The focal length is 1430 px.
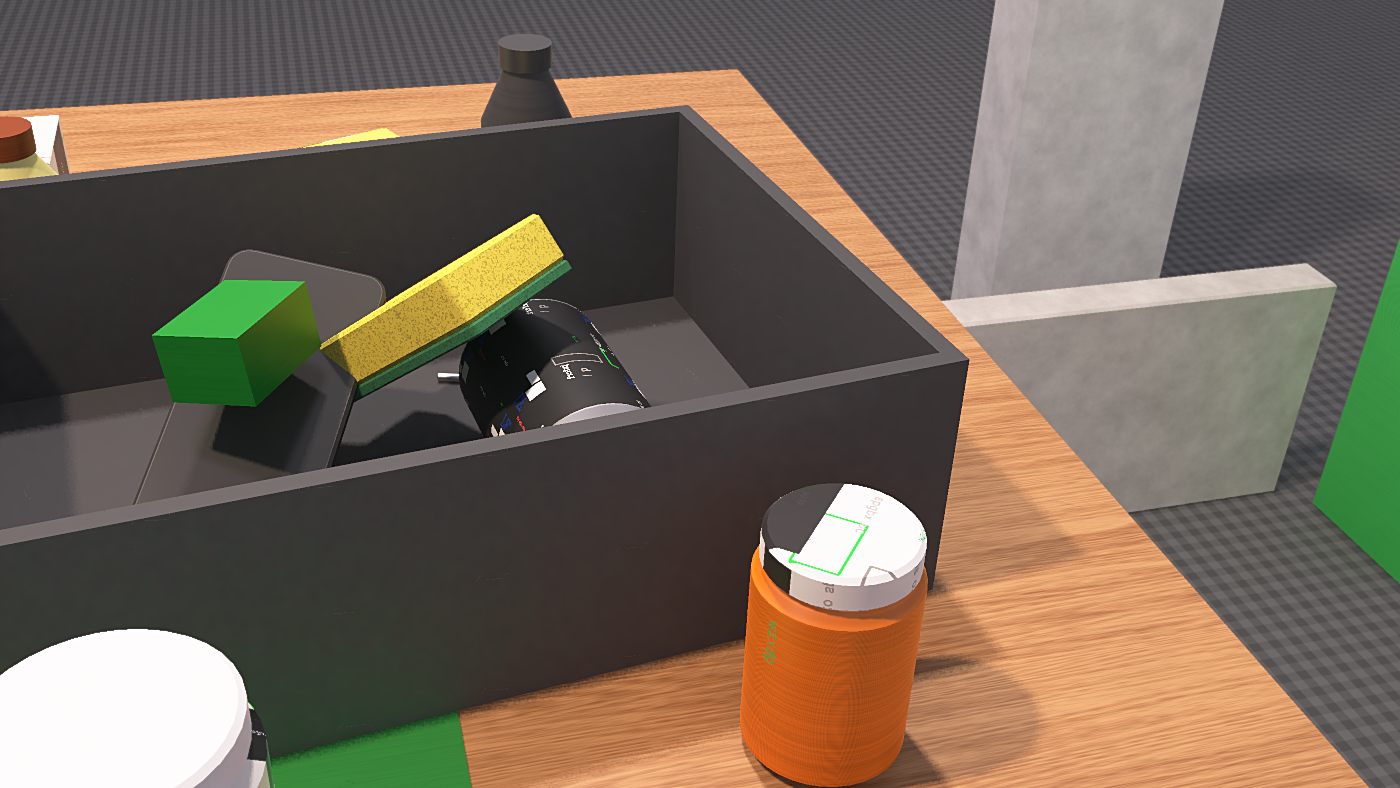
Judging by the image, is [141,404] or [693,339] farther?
[693,339]

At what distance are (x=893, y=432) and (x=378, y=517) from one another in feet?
0.686

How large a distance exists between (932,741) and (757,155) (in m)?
0.594

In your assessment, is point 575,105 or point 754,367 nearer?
point 754,367

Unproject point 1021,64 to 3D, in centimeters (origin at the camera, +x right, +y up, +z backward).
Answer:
(51.4, 52.7, -228.6)

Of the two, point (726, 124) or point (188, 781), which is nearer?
point (188, 781)

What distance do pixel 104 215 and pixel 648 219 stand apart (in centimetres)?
29.1

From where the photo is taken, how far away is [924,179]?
3.262 meters

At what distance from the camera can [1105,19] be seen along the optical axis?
225.9 cm

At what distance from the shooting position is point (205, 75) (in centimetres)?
365.0

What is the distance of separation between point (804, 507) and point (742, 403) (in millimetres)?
50

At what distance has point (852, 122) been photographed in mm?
3549

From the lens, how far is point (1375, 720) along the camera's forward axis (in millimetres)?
1829

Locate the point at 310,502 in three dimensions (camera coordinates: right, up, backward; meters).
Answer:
(-0.134, -0.037, -0.490)

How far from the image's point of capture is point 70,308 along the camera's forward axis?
2.369 feet

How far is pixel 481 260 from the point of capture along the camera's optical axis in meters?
0.619

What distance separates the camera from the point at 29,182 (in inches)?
27.02
